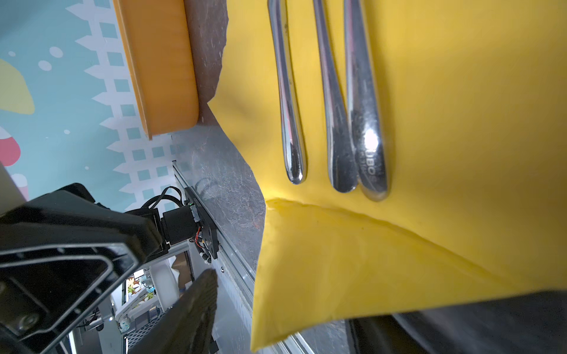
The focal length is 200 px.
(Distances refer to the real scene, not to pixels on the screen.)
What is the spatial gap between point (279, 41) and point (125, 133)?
0.628 m

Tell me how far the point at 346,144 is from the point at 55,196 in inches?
6.62

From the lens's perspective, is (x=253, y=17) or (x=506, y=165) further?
(x=253, y=17)

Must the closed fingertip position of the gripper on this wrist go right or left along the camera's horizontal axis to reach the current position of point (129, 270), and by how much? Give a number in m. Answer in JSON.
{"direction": "left", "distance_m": 0.070}

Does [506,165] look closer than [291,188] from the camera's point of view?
Yes

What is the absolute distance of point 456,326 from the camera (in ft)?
0.229

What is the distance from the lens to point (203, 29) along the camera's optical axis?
205mm

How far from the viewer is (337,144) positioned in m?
0.092

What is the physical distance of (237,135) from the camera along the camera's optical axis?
0.182 metres

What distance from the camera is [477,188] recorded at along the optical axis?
2.25 inches

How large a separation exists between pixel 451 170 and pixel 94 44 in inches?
28.40

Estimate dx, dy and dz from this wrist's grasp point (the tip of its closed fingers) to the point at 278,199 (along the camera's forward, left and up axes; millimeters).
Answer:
(51, -1, 30)

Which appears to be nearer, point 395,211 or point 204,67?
point 395,211

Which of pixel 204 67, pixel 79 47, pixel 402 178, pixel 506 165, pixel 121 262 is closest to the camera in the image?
pixel 506 165

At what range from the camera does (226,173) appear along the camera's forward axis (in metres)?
0.239

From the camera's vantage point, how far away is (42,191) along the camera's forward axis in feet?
1.616

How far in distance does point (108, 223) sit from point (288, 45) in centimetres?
12.6

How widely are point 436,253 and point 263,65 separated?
125 mm

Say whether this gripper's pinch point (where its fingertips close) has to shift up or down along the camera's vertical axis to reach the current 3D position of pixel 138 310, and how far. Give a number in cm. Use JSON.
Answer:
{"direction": "down", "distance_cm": 64.5}

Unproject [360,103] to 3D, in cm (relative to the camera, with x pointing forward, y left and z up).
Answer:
(7.7, -3.2, 2.4)

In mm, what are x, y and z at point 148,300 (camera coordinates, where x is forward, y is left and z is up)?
(1054, 691, -651)

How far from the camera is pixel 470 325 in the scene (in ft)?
0.218

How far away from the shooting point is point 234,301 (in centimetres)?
32.2

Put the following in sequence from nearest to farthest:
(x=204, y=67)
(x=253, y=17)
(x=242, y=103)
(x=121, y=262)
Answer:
(x=121, y=262)
(x=253, y=17)
(x=242, y=103)
(x=204, y=67)

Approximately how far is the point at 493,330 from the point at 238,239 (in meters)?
0.225

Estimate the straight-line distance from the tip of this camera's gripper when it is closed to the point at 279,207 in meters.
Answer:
0.051

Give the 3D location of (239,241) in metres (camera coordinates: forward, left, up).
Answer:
(0.245, 0.048, -0.083)
